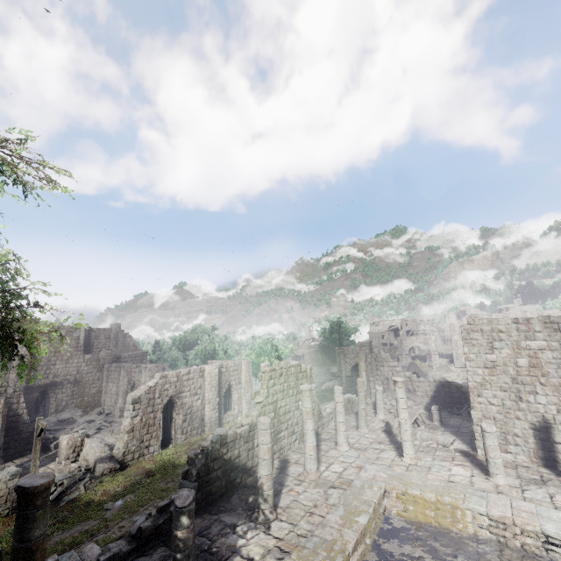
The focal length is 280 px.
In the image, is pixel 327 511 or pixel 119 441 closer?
pixel 327 511

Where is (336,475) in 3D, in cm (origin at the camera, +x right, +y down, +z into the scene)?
(257, 902, 1297)

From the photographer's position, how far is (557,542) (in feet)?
27.8

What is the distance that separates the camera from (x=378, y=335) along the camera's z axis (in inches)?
2918

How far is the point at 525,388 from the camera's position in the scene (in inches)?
539

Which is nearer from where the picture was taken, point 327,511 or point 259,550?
point 259,550

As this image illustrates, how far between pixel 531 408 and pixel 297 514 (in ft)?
39.6

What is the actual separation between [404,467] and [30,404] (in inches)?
1500

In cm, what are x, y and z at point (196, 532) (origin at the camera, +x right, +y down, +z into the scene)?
(-289, 870, 968)

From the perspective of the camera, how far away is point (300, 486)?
40.0 ft

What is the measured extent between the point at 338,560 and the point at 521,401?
11.9 m

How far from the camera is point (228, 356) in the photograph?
39625 mm

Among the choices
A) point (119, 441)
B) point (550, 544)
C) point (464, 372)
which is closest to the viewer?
point (550, 544)

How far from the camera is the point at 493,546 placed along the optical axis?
869 centimetres

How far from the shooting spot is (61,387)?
33.4 m

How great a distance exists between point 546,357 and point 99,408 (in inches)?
1669

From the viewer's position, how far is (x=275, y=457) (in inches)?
584

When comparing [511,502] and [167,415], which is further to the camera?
[167,415]

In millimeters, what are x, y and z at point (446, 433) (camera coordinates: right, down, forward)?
(10373, 9551, 17516)

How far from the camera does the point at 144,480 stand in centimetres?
1753

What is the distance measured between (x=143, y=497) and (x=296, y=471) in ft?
29.4

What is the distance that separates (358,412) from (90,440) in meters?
20.0

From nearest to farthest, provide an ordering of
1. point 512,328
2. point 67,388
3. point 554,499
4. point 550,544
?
point 550,544, point 554,499, point 512,328, point 67,388
